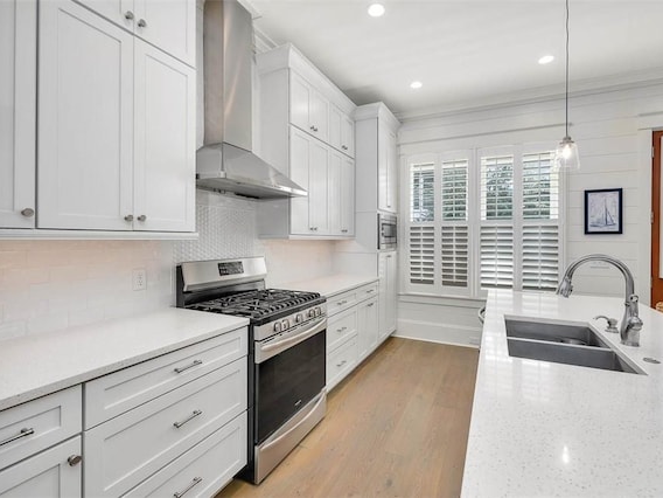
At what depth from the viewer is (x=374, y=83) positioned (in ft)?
11.2

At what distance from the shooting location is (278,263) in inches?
120

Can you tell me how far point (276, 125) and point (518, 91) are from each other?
9.01 ft

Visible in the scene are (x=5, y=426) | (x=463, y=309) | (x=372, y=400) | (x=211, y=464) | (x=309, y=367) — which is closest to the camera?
(x=5, y=426)

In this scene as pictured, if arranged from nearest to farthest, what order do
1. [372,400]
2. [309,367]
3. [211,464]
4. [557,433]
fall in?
[557,433]
[211,464]
[309,367]
[372,400]

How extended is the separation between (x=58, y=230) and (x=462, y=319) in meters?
3.87

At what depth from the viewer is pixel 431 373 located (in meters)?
3.24

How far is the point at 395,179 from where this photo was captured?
13.7ft

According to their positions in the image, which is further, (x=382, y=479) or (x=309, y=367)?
(x=309, y=367)

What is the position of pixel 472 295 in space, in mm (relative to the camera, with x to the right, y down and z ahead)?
(1696, 555, 3846)

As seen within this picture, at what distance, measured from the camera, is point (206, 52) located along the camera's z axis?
7.23 ft

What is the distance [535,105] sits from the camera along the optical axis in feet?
11.6

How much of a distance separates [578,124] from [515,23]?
5.26 ft

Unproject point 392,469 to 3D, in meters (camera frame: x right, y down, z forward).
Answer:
(0.37, 1.32, 1.94)

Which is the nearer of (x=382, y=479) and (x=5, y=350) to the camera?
(x=5, y=350)

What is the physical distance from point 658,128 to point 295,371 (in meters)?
4.07

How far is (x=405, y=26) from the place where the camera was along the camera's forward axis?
2476 mm

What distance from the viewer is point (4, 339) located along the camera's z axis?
1435mm

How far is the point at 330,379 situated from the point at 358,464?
760 mm

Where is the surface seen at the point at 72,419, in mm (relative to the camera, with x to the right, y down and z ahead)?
(-842, 556, 1117)

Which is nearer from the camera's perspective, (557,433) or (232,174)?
(557,433)

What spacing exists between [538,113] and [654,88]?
3.25 ft

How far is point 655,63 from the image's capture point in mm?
2876
